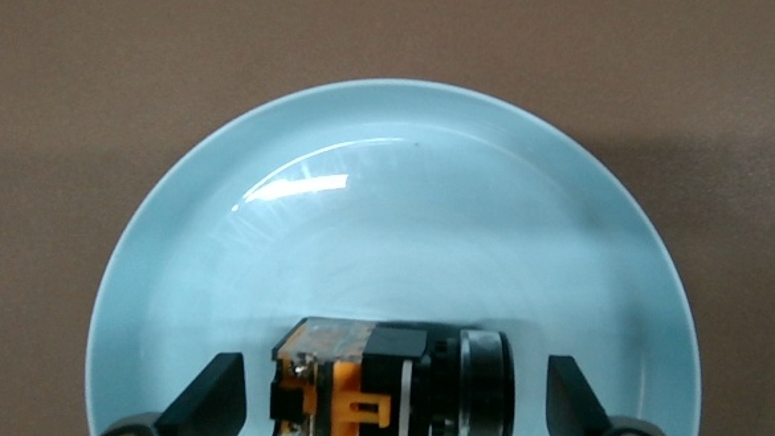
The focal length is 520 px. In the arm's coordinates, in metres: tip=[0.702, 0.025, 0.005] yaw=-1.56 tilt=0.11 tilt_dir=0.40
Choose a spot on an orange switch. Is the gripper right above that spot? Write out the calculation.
Orange switch: at (391, 391)
Where the gripper would land: (395, 384)
Gap right in the image ≈ 0.002 m
Gap up in the image ≈ 0.008 m
Image right, in the arm's axes = (cos(yaw), sin(yaw)) = (cos(-1.56), sin(-1.56)) = (0.011, -1.000)
Image up, in the arm's axes = (-sin(yaw), cos(yaw)) = (1.000, 0.011)
Move = gap right × image right + gap up × image up = 0.002 × (0.011, -1.000) + 0.008 × (1.000, 0.011) = (0.008, -0.002) m
Goal = tip + move = (0.702, 0.025) + (0.008, -0.002) = (0.710, 0.023) m
Length of the move = √(0.008² + (-0.002)²) = 0.008 m
Lined up (within 0.02 m)? 0.008 < 0.02, so yes
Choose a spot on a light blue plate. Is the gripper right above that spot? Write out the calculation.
Light blue plate: at (396, 199)
Where the gripper would land: (395, 384)
Gap right in the image ≈ 0.001 m
Gap up in the image ≈ 0.059 m
Image right, in the arm's axes = (cos(yaw), sin(yaw)) = (cos(-1.56), sin(-1.56)) = (0.011, -1.000)
Image up, in the arm's axes = (-sin(yaw), cos(yaw)) = (1.000, 0.011)
Move = gap right × image right + gap up × image up = 0.001 × (0.011, -1.000) + 0.059 × (1.000, 0.011) = (0.059, 0.000) m
Goal = tip + move = (0.702, 0.025) + (0.059, 0.000) = (0.761, 0.025) m
Length of the move = √(0.059² + 0.000²) = 0.059 m
Lined up (within 0.02 m)? 0.059 ≥ 0.02, so no
